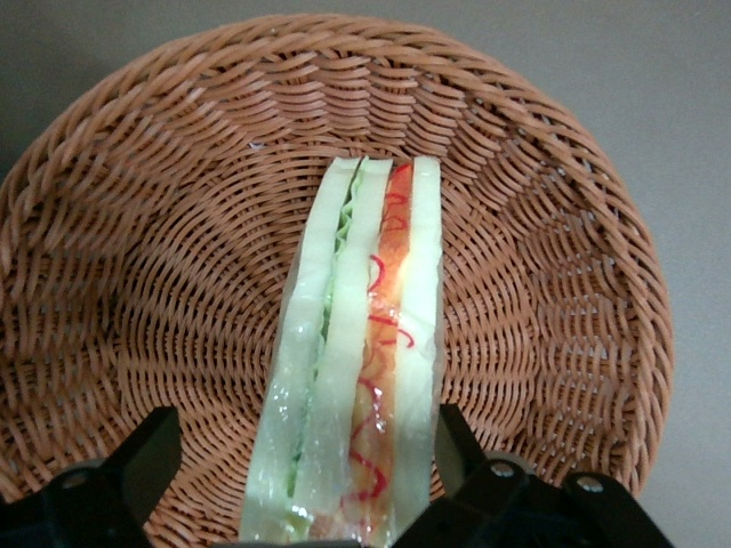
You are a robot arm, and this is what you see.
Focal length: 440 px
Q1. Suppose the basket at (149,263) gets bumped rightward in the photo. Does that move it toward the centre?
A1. Yes

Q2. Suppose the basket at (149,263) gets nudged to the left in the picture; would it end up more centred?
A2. No

